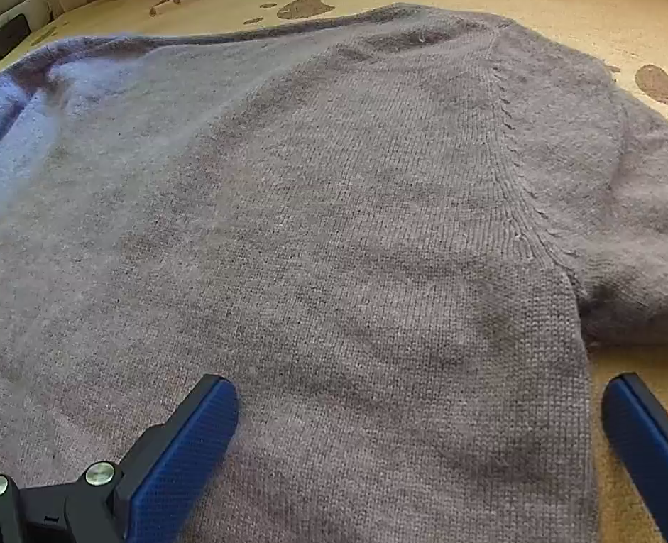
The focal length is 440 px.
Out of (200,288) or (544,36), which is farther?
(544,36)

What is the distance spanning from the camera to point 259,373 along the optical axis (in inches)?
4.63

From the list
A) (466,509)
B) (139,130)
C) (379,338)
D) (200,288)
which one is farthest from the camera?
(139,130)

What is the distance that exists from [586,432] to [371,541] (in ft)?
0.188

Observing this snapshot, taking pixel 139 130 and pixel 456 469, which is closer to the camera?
pixel 456 469

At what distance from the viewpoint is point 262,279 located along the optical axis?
0.135 m

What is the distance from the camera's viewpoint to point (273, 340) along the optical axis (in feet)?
0.401

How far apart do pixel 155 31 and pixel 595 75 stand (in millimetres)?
321

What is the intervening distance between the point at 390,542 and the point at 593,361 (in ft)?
0.242

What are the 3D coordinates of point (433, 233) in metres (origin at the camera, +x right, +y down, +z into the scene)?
(0.030, -0.012, 0.130)

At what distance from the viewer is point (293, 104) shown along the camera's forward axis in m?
0.187

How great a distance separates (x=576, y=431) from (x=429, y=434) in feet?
0.118

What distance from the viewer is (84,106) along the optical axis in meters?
0.233

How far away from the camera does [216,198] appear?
6.30 inches

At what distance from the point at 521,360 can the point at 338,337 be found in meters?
0.049

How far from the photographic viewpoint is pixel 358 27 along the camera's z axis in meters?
0.228

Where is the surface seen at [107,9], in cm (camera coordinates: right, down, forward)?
(-27.6, -28.6, 38.3)

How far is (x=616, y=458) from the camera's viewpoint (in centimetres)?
8.9

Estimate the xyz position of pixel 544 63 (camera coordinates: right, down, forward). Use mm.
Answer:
(99, -102, 176)

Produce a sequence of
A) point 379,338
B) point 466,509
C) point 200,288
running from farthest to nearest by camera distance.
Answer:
point 200,288, point 379,338, point 466,509

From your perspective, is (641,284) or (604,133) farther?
(604,133)

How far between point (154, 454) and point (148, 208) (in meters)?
0.111

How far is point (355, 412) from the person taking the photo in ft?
0.346
